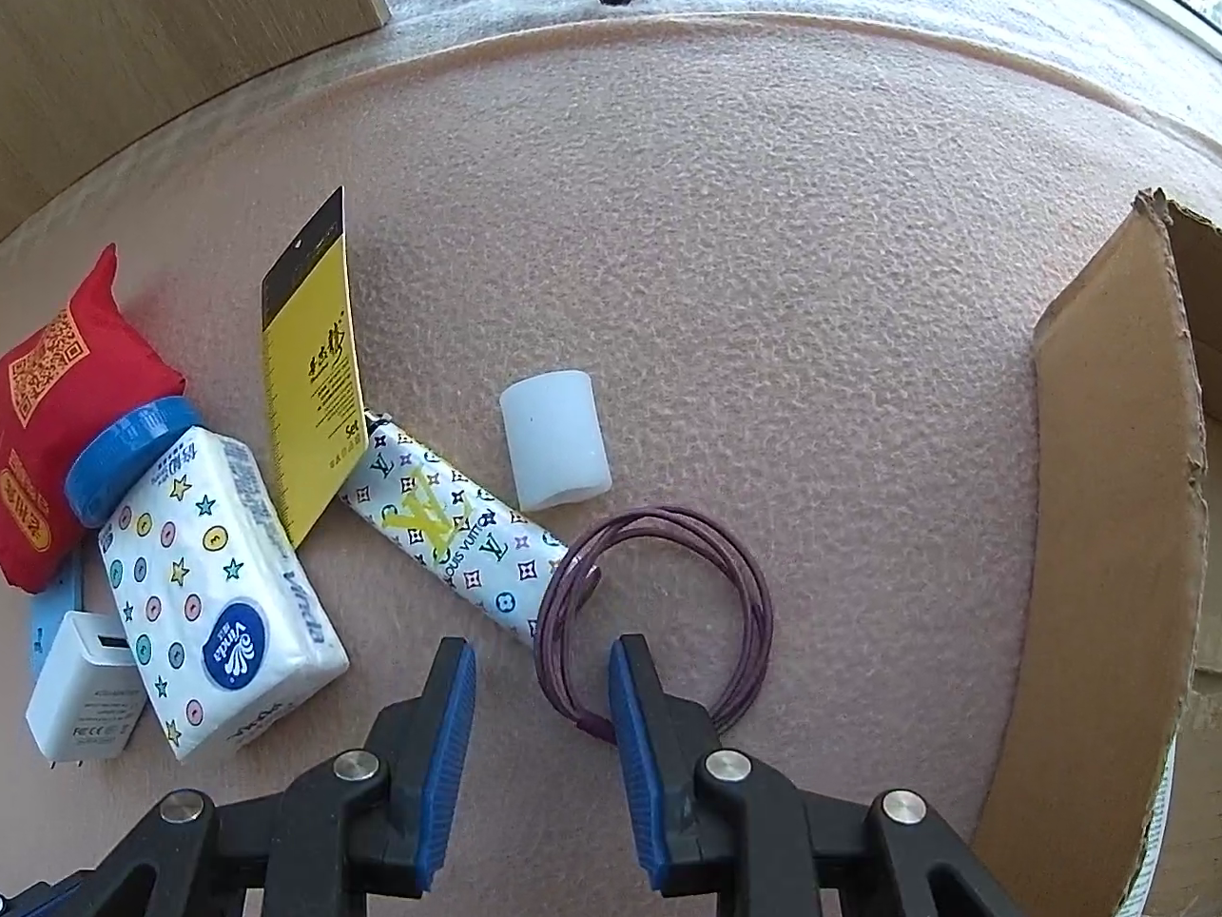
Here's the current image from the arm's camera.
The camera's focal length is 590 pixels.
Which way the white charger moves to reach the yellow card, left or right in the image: right.
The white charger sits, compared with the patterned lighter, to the left in the photo.
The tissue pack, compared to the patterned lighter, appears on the left side in the image.
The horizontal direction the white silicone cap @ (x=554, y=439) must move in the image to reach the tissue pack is left.
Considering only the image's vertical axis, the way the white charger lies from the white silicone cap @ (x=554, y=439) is down.
